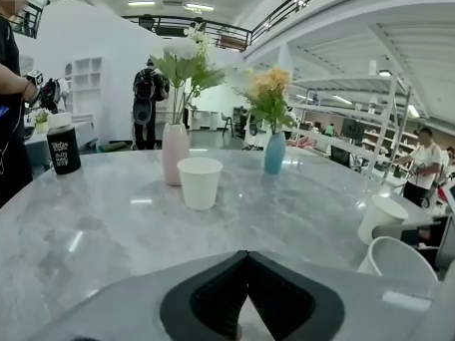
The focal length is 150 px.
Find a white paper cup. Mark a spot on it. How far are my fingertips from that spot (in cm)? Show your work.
Where the fingertips would meet: at (258, 246), depth: about 11.0 cm
White paper cup: at (199, 171), depth: about 23.4 cm
Ahead = object depth - fingertip depth = 23.4 - 11.0 = 12.4 cm
Right of the fingertips: about -8.7 cm
Down from the fingertips: about -6.2 cm
Straight-line distance = sqrt(ahead^2 + right^2 + down^2) = sqrt(12.4^2 + (-8.7)^2 + (-6.2)^2) = 16.4 cm
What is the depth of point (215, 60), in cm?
25.1
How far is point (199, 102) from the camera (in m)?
4.343
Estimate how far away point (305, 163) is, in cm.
62.5
